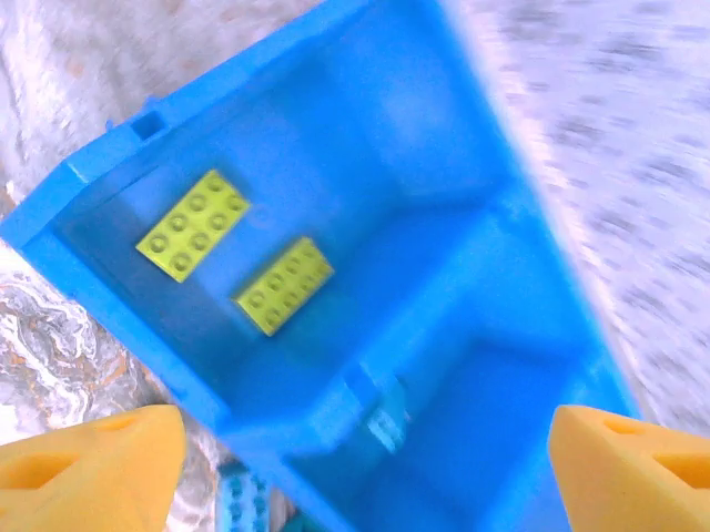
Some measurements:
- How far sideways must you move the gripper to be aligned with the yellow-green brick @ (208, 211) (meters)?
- 0.094 meters to the left
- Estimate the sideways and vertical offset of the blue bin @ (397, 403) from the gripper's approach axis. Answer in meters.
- 0.025 meters to the right, then 0.166 meters down
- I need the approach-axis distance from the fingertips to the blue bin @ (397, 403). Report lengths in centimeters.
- 18.5 centimeters
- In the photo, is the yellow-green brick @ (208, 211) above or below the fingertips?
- above
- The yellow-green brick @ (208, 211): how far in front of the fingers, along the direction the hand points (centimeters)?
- 17.8 centimeters
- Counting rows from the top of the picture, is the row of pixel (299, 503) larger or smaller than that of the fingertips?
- larger
